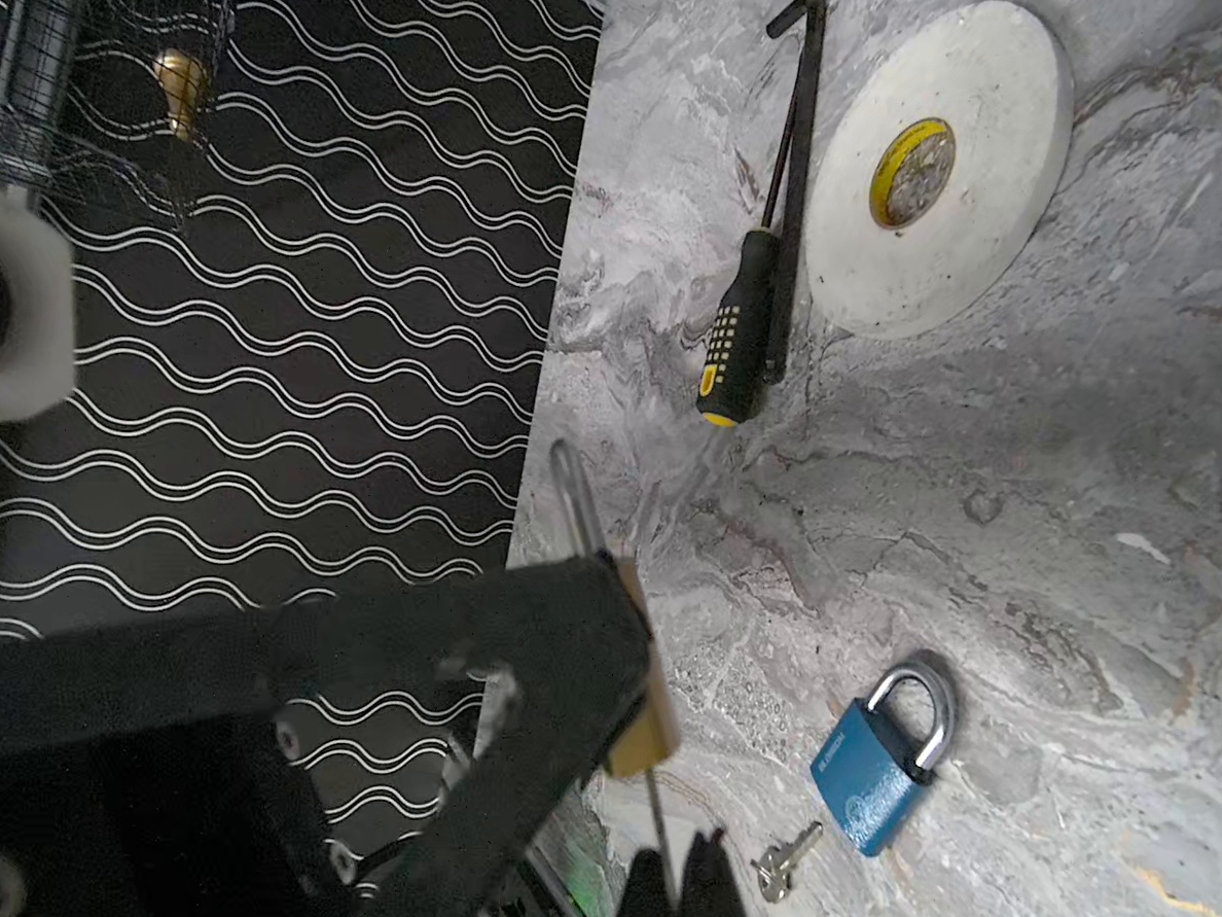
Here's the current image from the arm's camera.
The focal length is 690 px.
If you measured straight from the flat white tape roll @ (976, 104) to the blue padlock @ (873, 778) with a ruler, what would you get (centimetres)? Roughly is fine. About 23cm
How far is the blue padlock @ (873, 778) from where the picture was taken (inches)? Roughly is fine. About 9in
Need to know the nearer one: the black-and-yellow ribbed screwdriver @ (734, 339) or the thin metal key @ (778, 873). The thin metal key
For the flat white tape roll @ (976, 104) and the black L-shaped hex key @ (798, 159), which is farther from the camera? The black L-shaped hex key
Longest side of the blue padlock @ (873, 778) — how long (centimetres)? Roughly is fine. About 7cm
